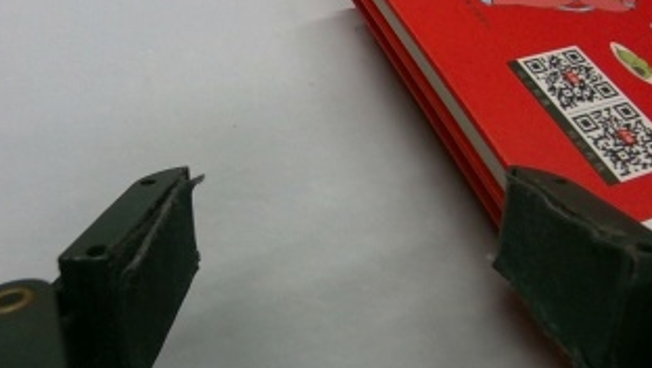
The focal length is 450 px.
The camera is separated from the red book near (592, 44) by 141mm.
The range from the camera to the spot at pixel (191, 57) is 158mm.
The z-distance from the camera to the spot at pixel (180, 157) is 139mm.
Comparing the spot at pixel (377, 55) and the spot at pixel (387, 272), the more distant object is the spot at pixel (377, 55).
